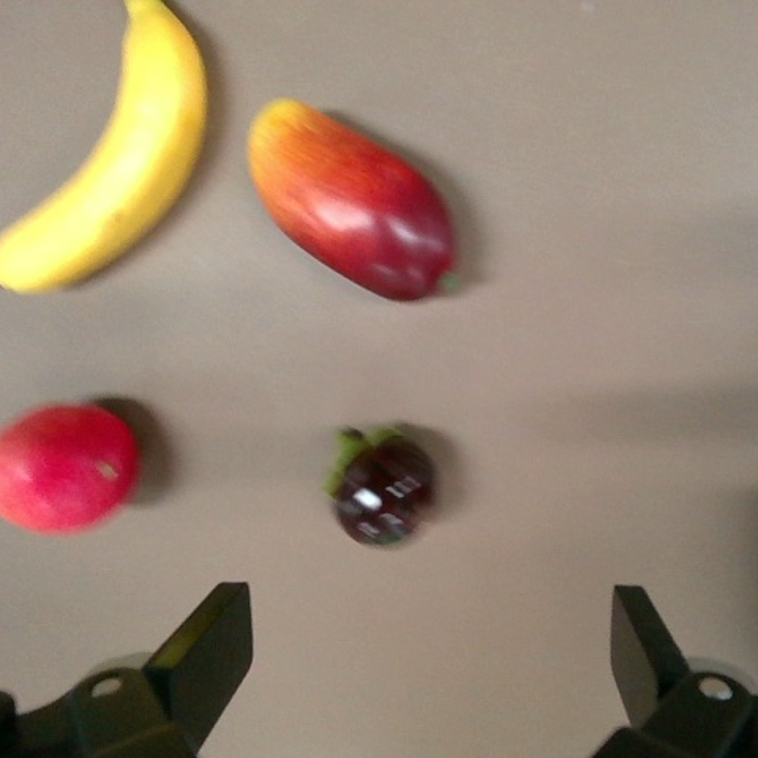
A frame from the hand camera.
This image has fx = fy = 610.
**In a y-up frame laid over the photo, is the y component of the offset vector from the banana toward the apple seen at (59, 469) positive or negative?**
Negative

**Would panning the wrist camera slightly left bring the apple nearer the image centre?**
Yes

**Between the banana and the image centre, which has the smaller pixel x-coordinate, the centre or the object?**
The object

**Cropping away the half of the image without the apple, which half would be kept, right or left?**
Left

